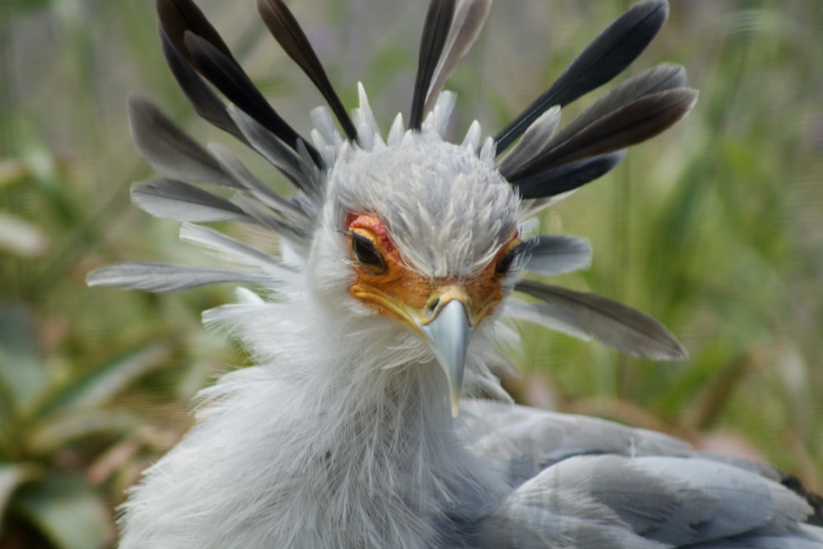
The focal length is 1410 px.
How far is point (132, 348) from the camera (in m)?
0.810
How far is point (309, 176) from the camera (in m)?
0.553
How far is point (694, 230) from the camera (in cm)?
90.1
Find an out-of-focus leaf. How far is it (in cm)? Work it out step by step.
Pixel: (104, 380)
Edges: (39, 415), (165, 347)
Size in pixels = √((165 - 39)² + (415 - 347)²) = 143 px
Physical size ≈ 8.0 cm
Depth = focal length · physical size / size in pixels = 1410 · 8.0 / 143 = 78.9 cm
